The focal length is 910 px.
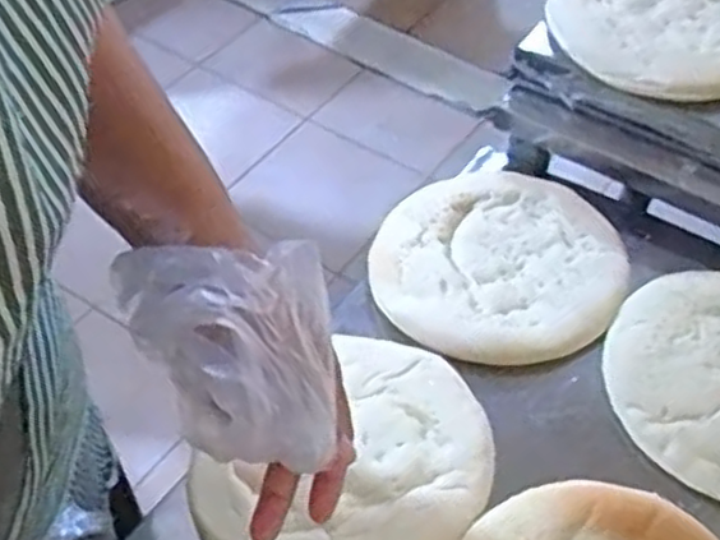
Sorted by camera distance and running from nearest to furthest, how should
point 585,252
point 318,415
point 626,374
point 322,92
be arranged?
point 318,415 < point 626,374 < point 585,252 < point 322,92

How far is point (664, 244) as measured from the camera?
2.475 feet

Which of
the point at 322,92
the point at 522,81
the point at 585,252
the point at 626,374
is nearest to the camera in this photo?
the point at 626,374

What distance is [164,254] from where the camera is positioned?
39.5cm

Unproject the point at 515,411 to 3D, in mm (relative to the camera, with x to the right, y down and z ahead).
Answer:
(108, 99, 623)

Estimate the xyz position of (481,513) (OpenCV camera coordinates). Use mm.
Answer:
(79, 158, 578)

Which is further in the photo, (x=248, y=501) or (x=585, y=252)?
(x=585, y=252)

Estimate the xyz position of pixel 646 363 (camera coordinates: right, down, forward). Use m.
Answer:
(0.207, 0.067, 0.642)

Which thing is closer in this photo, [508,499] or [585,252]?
[508,499]

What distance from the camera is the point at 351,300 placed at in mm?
716

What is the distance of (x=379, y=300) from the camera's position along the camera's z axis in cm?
70.2

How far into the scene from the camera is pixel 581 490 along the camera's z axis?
58.3 centimetres

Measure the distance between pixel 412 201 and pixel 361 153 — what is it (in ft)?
3.642

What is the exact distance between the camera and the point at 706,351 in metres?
0.648

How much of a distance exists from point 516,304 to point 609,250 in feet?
0.305

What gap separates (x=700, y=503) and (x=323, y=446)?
313 millimetres

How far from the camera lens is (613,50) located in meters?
0.753

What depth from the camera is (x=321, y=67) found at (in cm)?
204.7

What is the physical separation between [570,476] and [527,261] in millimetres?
191

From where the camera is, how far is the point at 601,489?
1.903 feet

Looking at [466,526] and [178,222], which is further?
[466,526]

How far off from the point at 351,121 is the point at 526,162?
1.110 meters

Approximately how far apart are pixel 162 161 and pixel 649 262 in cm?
46.3
